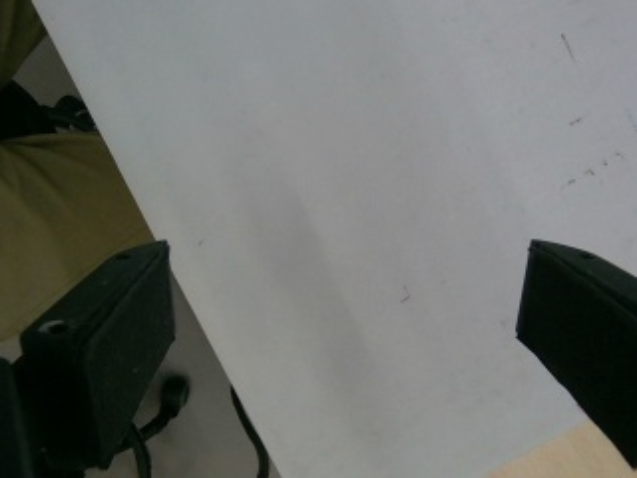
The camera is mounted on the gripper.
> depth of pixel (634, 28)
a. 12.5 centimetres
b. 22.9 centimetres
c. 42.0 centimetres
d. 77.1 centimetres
b
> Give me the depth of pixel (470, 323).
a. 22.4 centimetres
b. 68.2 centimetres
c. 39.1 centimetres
a
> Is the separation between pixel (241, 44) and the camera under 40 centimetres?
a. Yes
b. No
a
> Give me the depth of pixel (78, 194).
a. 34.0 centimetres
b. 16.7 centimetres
a
